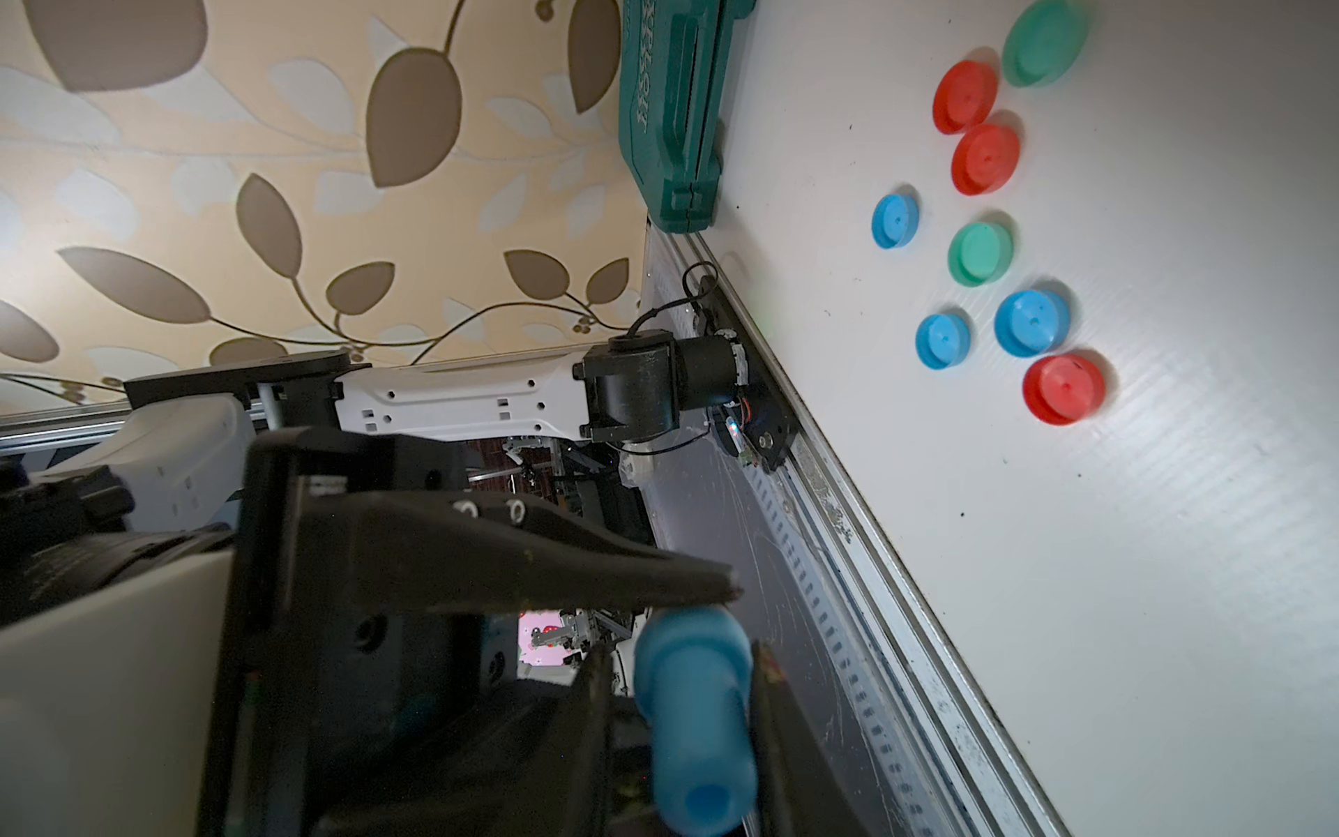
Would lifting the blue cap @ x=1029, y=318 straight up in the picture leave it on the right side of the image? Yes.
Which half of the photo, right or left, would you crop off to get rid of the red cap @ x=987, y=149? Right.
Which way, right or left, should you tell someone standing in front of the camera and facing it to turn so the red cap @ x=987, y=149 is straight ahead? Left.
